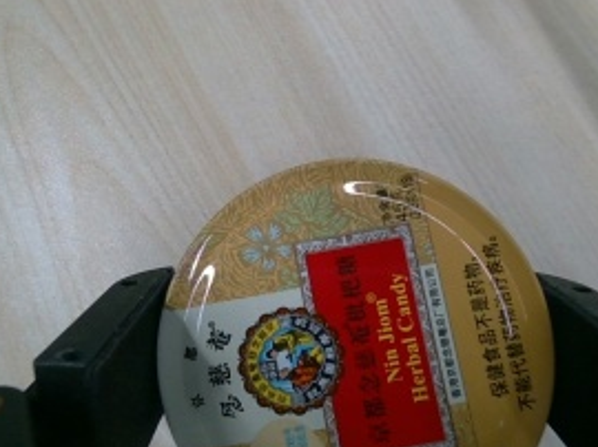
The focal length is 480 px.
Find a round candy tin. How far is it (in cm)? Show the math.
Location: (355, 346)
Edges: (160, 341), (550, 341)
Size in the image = 550 - 160 = 390 px
True size ~ 6.5 cm
Depth = focal length * true size / size in the image = 480 * 6.5 / 390 = 8.0 cm
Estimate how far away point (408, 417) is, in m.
0.081
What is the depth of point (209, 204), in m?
0.111
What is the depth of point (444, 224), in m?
0.086
